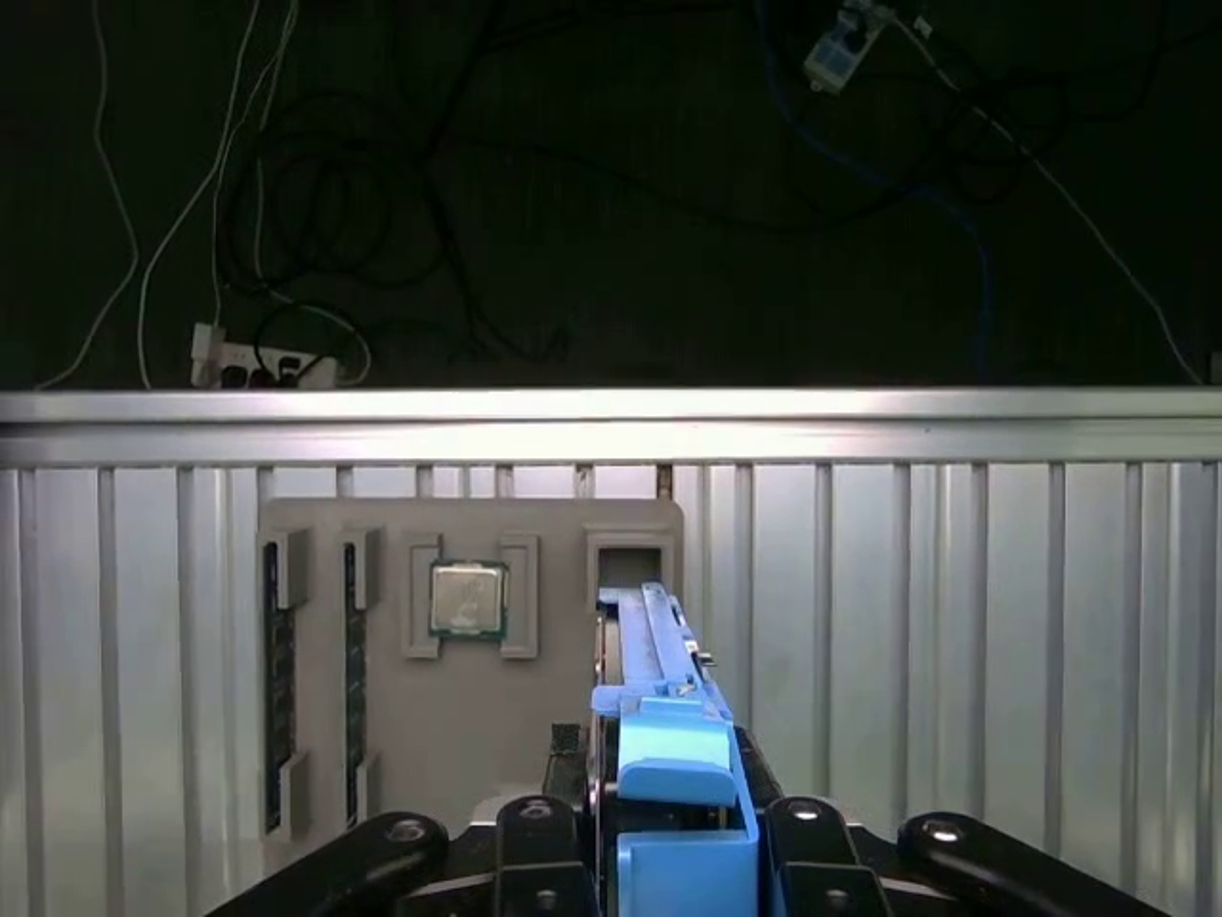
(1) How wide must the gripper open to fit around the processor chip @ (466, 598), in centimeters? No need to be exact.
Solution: 4 cm
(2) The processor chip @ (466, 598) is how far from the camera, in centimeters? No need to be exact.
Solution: 36 cm
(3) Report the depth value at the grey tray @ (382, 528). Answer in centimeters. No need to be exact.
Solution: 37 cm
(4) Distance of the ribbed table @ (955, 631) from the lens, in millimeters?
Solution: 382 mm
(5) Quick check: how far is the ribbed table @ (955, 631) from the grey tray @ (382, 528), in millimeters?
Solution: 292 mm
